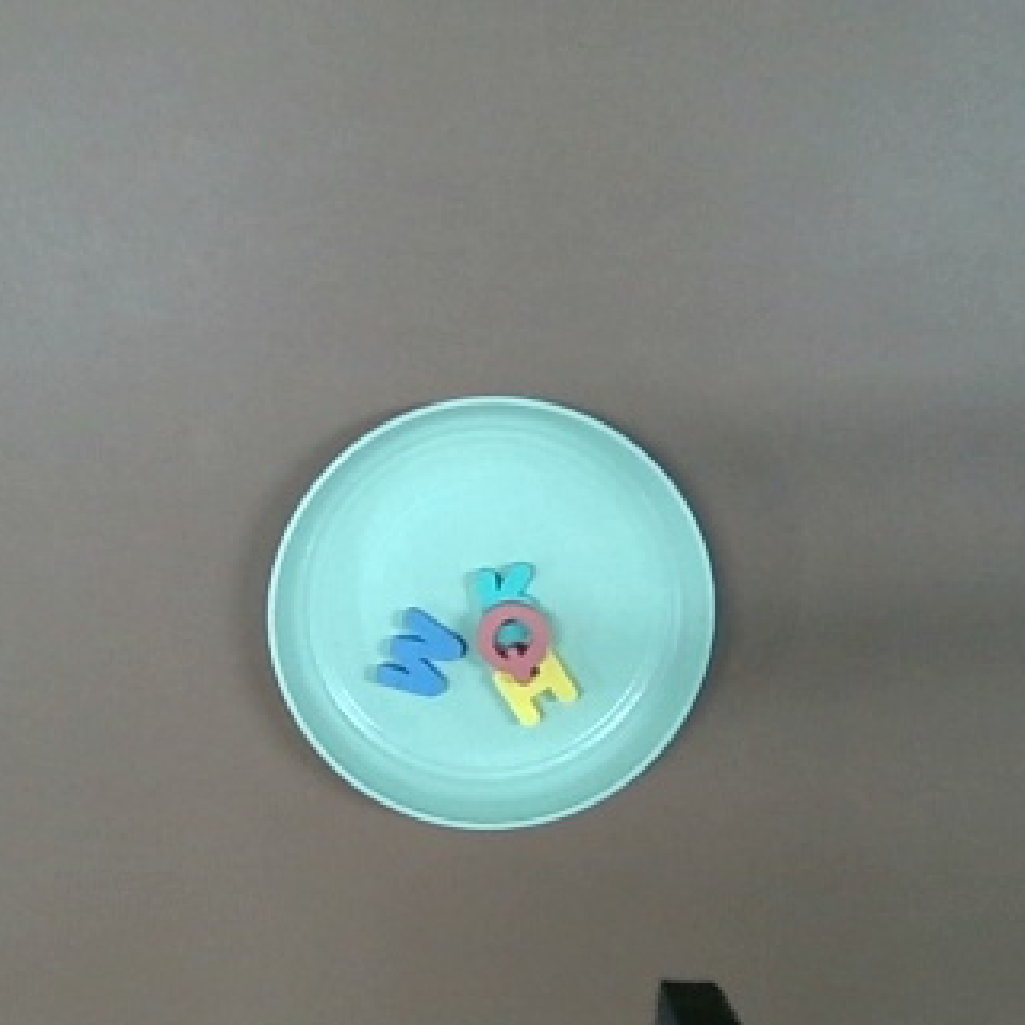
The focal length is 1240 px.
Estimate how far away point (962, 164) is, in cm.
53.9
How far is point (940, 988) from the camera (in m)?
0.617
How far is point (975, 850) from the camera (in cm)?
60.3
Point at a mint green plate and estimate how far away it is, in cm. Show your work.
Pixel: (470, 483)
Endpoints: (269, 613), (713, 613)
Size in the image = 713 - 269 = 444 px
True size ≈ 20.0 cm
Distance = focal length × true size / size in the image = 1240 × 20.0 / 444 = 55.9 cm
